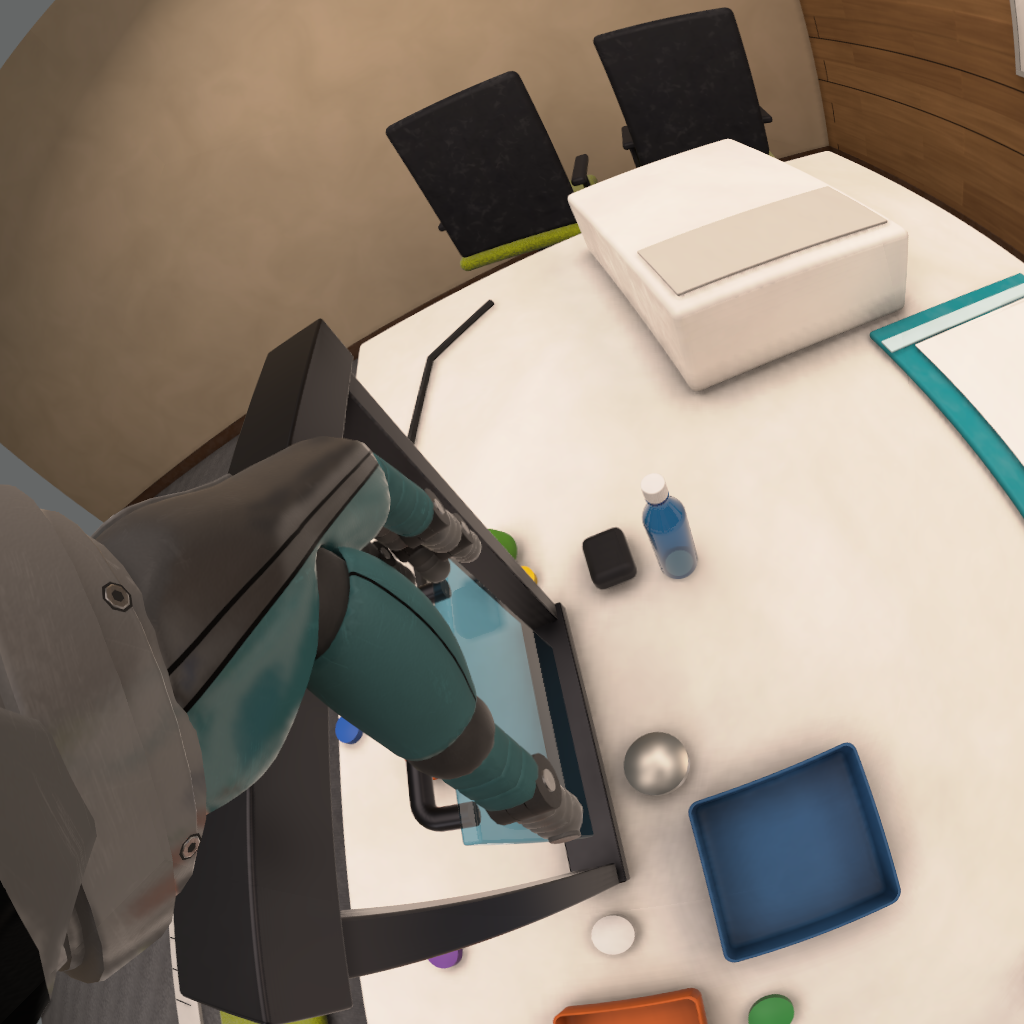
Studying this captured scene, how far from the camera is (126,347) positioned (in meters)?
2.369

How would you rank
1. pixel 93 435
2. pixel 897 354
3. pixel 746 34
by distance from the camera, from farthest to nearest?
1. pixel 93 435
2. pixel 746 34
3. pixel 897 354

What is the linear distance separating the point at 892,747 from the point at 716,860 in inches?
7.35

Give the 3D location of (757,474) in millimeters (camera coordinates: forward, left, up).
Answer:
(548, -284, 43)

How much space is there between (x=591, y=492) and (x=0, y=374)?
13.010 feet

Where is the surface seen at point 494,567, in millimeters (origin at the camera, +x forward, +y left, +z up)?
(443, 15, -48)

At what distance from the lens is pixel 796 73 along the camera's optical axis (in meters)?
1.724

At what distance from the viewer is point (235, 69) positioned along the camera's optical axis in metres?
1.451

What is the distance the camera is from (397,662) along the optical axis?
0.288ft

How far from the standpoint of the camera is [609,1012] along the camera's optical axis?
30.0cm

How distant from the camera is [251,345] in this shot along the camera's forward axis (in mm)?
2604

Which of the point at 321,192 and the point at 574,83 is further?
the point at 321,192

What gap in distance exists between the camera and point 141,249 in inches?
77.76

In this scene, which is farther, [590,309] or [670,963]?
[590,309]

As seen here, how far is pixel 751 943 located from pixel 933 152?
110.08 inches

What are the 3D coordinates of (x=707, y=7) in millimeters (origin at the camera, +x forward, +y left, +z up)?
(1480, -937, 2417)

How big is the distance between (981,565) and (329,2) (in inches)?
107.90

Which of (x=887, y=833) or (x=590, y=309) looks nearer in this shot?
(x=887, y=833)

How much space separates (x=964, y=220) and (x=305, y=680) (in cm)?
278.3

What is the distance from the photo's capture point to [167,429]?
9.474 ft

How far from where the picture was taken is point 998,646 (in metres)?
0.323

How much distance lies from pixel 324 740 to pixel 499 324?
909mm

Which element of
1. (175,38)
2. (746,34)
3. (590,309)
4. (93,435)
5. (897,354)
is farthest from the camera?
(93,435)
